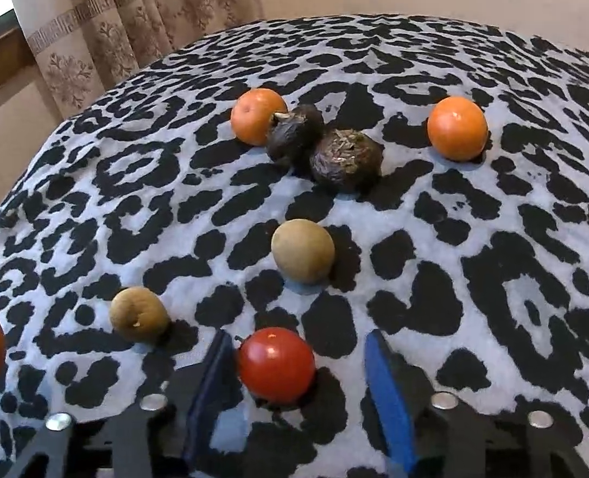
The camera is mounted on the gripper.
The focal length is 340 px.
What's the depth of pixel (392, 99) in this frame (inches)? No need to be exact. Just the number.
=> 9
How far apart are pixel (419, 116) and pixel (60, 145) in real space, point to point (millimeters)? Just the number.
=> 355
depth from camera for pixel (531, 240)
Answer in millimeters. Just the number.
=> 135
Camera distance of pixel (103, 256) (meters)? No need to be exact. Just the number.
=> 0.19
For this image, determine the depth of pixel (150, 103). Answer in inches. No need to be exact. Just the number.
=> 12
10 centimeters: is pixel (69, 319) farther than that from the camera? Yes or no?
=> Yes.
